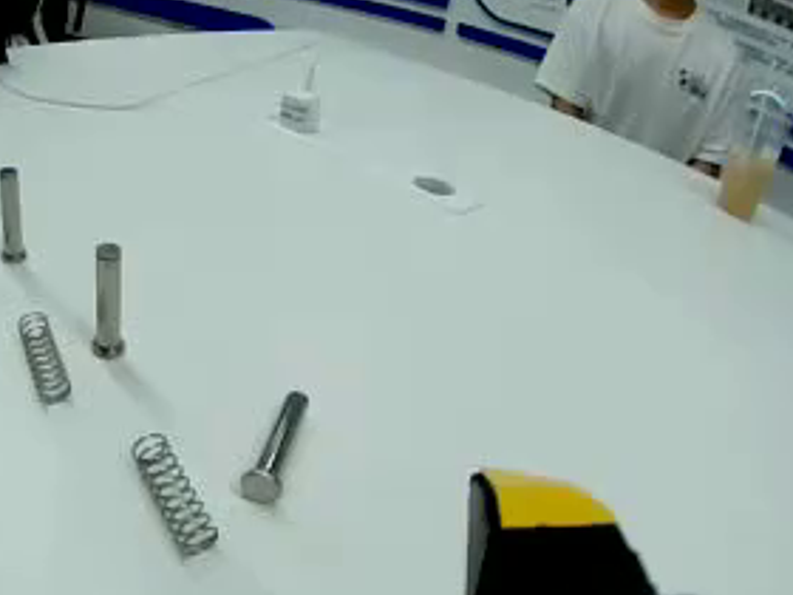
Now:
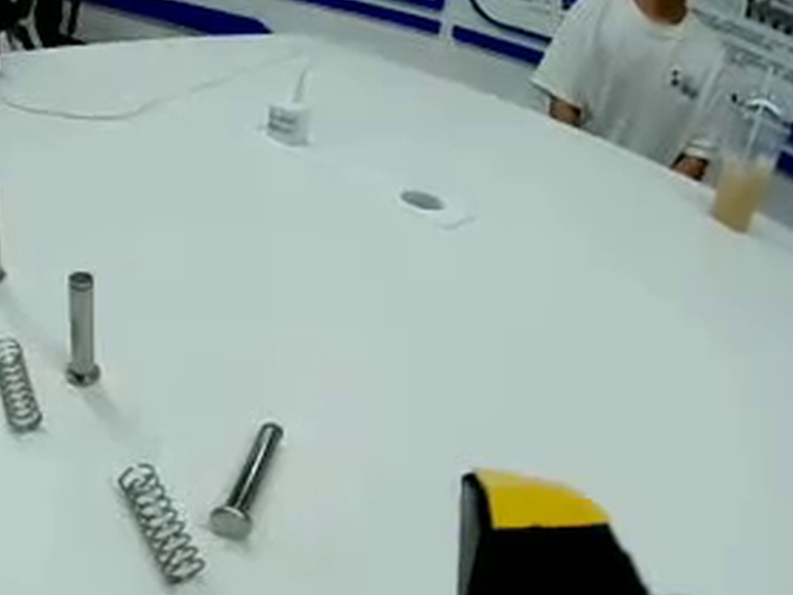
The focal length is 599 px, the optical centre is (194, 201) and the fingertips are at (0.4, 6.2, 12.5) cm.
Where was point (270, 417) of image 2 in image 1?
[295, 387]
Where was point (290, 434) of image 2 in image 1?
[313, 403]
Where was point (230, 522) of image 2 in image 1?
[260, 485]
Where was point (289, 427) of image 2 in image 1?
[312, 396]
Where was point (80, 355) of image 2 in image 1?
[106, 328]
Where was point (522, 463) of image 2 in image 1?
[527, 463]
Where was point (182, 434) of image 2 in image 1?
[202, 407]
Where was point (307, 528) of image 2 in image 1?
[325, 500]
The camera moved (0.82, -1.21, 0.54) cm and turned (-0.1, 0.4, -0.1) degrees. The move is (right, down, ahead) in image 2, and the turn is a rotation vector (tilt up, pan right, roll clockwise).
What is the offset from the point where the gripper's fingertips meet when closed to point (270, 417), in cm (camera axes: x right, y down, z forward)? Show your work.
Same point in image 1: (295, 387)
Lens distortion: too large to triangulate
Estimated depth ≈ 26.8 cm
Right of the camera ≈ 3.6 cm
Down from the camera ≈ 10.2 cm
Offset = (right, down, depth) - fingertips = (3.6, 10.2, 26.8) - (0.4, 6.2, 12.5) = (3.2, 4.0, 14.3) cm
Between the fingers? no
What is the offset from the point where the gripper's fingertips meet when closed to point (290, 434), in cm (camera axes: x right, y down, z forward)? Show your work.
Same point in image 1: (313, 403)
Lens distortion: too large to triangulate
Estimated depth ≈ 25.9 cm
Right of the camera ≈ 4.4 cm
Down from the camera ≈ 10.8 cm
Offset = (right, down, depth) - fingertips = (4.4, 10.8, 25.9) - (0.4, 6.2, 12.5) = (4.0, 4.6, 13.4) cm
Between the fingers? no
